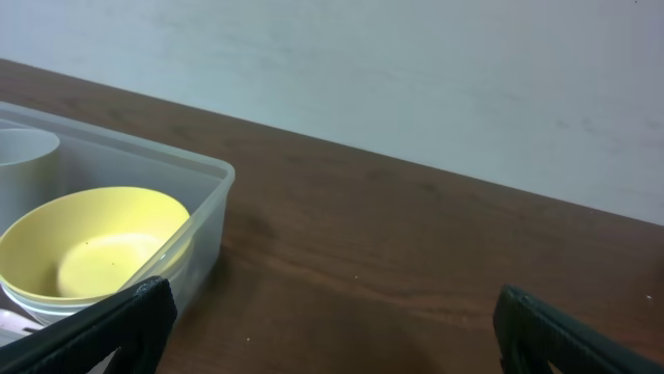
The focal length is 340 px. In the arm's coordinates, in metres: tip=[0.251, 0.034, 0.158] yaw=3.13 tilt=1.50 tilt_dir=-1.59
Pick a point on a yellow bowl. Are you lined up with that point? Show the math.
Yellow bowl: pixel (93, 249)
Going straight down, the gripper lands: below the image
Gap right in the image ≈ -0.169 m
Gap up in the image ≈ 0.134 m
Image right, in the arm's axes = (cos(yaw), sin(yaw)) = (cos(3.13), sin(3.13)) = (-1.000, 0.012)
Image up, in the arm's axes = (-sin(yaw), cos(yaw)) = (-0.012, -1.000)
Move = gap right × image right + gap up × image up = -0.169 × (-1.000, 0.012) + 0.134 × (-0.012, -1.000) = (0.167, -0.136) m
New position = tip + move = (0.251, 0.034) + (0.167, -0.136) = (0.418, -0.102) m
Length of the move = √(0.167² + (-0.136)²) = 0.215 m
Lined up (within 0.02 m)? 0.215 ≥ 0.02, so no
